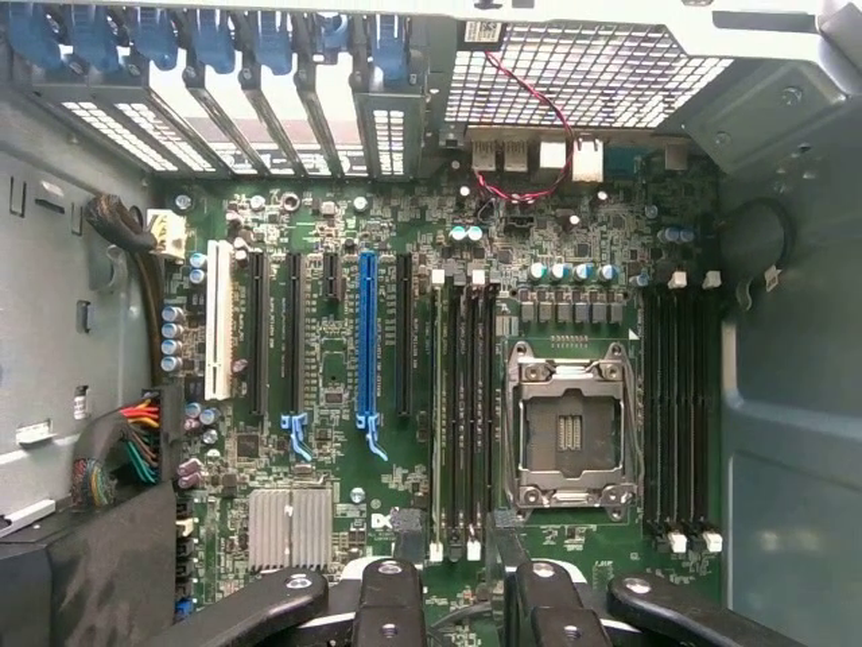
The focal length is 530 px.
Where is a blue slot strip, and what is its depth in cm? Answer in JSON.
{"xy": [367, 403], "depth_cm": 29.5}
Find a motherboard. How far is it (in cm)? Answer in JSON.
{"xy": [428, 347], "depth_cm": 30.6}
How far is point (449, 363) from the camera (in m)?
0.30
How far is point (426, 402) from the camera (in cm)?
30.5
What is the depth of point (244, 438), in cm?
29.9
